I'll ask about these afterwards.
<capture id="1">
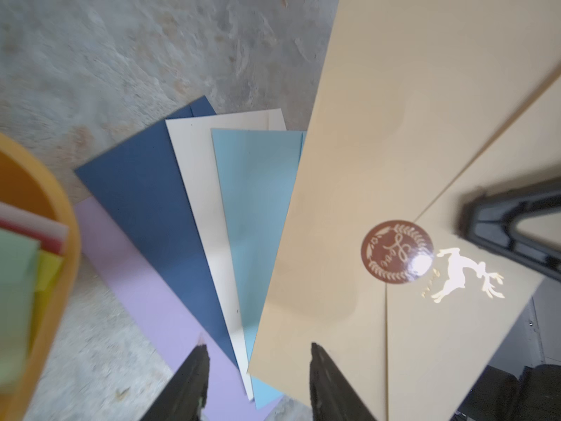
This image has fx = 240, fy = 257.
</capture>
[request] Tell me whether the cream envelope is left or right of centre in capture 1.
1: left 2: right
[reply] 1
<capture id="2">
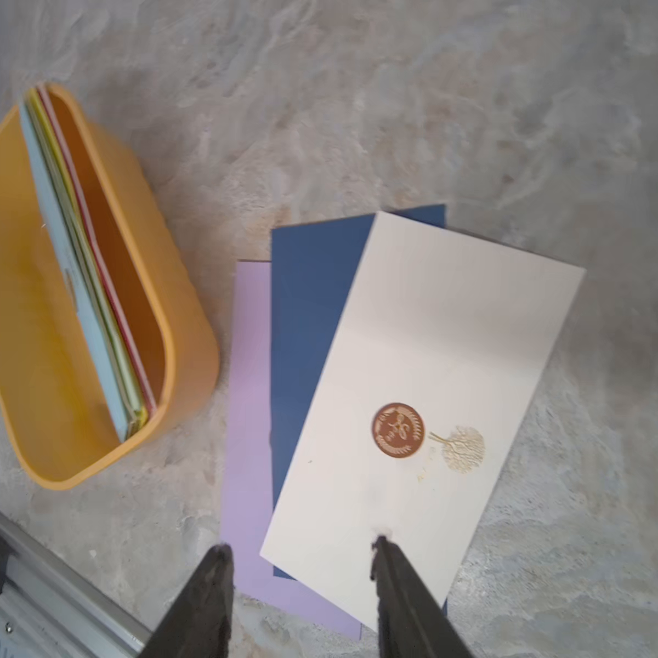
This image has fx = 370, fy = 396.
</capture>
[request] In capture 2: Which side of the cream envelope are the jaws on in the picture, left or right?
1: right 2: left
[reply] 2
